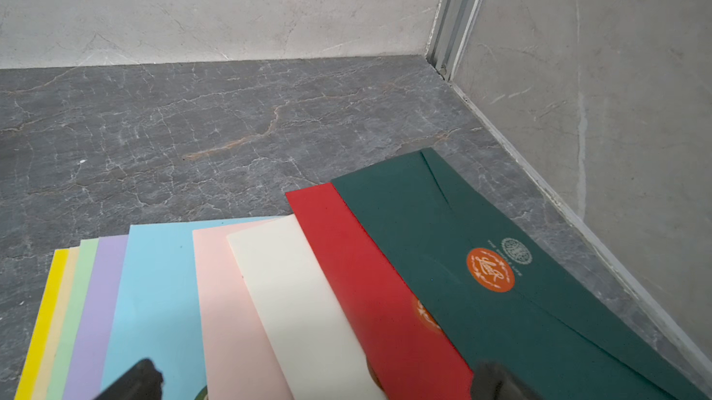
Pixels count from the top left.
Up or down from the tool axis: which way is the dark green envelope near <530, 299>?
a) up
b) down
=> b
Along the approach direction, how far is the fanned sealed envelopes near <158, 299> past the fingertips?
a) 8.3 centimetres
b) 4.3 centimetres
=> a
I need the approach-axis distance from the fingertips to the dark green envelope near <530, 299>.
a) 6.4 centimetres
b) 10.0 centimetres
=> b
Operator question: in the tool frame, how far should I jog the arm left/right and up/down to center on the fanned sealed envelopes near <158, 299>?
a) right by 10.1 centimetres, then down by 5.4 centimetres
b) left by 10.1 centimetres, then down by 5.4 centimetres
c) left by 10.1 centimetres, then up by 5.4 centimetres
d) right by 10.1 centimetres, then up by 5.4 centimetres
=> b
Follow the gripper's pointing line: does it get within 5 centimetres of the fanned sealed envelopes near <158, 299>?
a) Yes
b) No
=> b
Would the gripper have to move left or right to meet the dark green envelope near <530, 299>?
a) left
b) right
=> b
